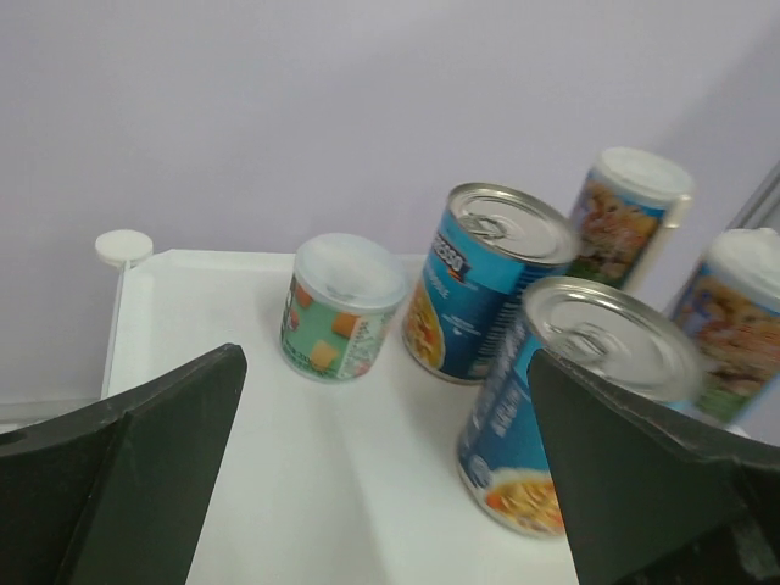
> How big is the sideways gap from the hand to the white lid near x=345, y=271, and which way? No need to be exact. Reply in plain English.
For the white lid near x=345, y=271: 23 mm to the left.
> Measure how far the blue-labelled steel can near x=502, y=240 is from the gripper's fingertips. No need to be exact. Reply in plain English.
The fingertips are 152 mm from the blue-labelled steel can near x=502, y=240.
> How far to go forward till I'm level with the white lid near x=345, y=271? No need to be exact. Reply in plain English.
Still 105 mm.
